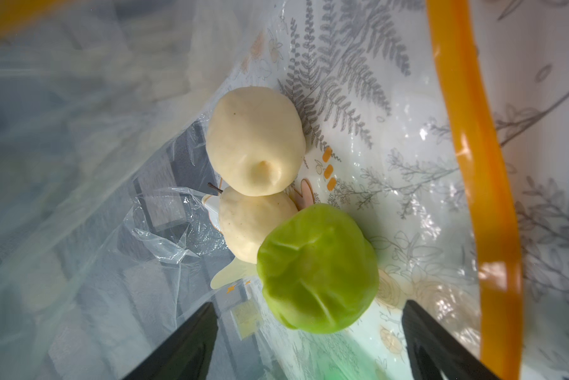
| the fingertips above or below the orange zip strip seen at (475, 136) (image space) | below |
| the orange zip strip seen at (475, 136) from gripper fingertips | 9.4 centimeters |
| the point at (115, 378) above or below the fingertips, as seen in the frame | below |
